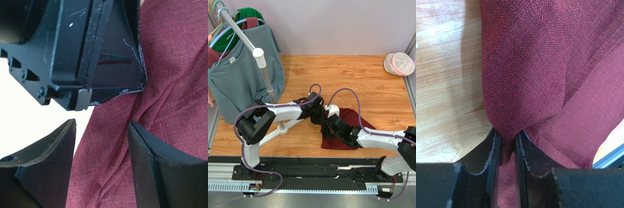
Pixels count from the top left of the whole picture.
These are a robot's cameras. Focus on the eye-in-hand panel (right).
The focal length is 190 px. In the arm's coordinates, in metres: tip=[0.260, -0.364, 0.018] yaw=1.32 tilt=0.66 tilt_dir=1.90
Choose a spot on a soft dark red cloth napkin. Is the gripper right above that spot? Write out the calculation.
Soft dark red cloth napkin: at (564, 65)
Where the gripper would land: (502, 124)
Offset right in the picture ≈ 0.044 m
Offset up in the picture ≈ 0.047 m
Picture right, in the arm's axes = (cos(yaw), sin(yaw)) = (cos(1.32), sin(1.32)) = (0.248, 0.969)
Picture up, in the arm's axes = (-sin(yaw), cos(yaw)) = (-0.969, 0.248)
Move = offset right * picture right + offset up * picture up = 0.044 * (0.248, 0.969) + 0.047 * (-0.969, 0.248) = (-0.035, 0.054) m
Goal = tip + move = (0.260, -0.364) + (-0.035, 0.054) = (0.225, -0.310) m
Distance to move = sqrt((-0.035)^2 + 0.054^2) = 0.064 m
Lined up (within 0.02 m)? 0.064 >= 0.02, so no
